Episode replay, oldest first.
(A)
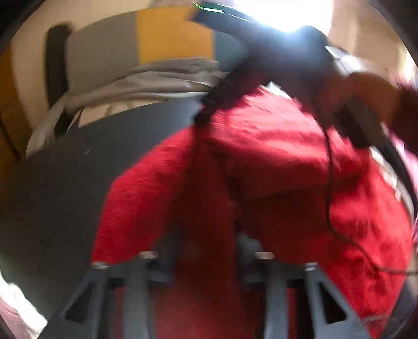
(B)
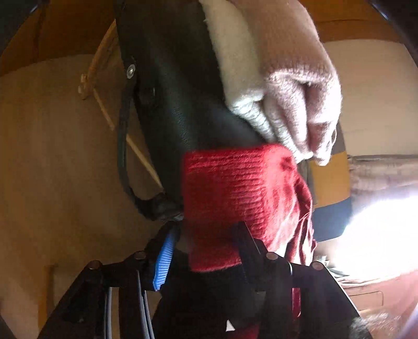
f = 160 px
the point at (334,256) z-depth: 127.0 cm.
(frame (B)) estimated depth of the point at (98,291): 4.6 cm.
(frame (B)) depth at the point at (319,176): 95.7 cm.
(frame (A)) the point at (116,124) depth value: 24.2 cm.
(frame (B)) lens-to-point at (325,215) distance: 100.8 cm.
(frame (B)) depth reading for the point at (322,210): 100.9 cm.
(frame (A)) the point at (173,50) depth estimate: 58.4 cm.
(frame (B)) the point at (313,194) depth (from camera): 92.8 cm.
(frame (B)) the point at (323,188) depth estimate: 96.4 cm.
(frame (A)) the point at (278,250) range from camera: 10.9 cm.
